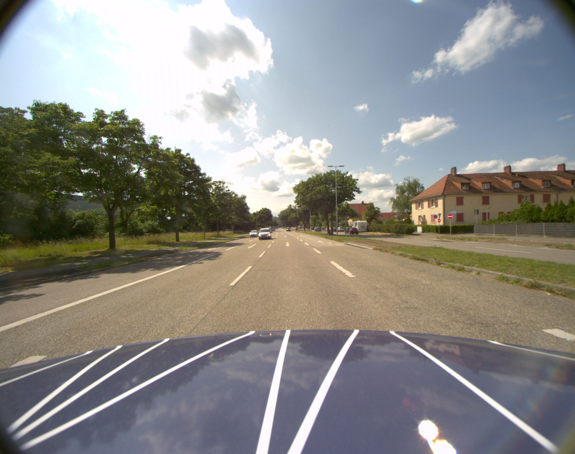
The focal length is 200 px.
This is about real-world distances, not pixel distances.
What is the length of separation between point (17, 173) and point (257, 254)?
12.8 m

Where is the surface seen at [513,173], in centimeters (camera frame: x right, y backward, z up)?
(4096, -3679, 1018)

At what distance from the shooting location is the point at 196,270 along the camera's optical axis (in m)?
9.17

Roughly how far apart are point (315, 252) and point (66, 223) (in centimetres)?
3539

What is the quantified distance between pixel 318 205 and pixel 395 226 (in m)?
13.3

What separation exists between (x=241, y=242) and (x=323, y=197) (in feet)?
47.0

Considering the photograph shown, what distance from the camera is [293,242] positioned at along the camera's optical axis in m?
23.6

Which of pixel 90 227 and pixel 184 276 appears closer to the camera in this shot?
pixel 184 276

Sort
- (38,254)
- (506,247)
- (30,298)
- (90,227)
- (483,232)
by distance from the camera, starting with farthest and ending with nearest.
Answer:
(90,227) > (483,232) > (38,254) > (506,247) > (30,298)

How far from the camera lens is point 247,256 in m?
13.2

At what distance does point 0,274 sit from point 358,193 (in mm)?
32294

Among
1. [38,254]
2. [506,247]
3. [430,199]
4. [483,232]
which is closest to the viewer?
[506,247]

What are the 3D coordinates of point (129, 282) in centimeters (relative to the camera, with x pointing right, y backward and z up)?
(-581, -736, -195)

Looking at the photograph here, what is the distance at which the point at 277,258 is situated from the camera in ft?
37.6

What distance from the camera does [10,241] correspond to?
394 inches

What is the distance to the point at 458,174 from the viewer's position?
36.8 meters

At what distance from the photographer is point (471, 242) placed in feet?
57.5

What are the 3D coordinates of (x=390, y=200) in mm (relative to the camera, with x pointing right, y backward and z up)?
(27160, -54024, 7573)

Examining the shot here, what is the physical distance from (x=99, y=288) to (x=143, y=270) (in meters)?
3.39

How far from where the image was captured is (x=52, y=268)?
1034cm

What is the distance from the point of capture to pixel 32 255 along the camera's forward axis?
14.4 m

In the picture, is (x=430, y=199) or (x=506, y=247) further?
(x=430, y=199)

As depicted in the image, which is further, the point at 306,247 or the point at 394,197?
the point at 394,197
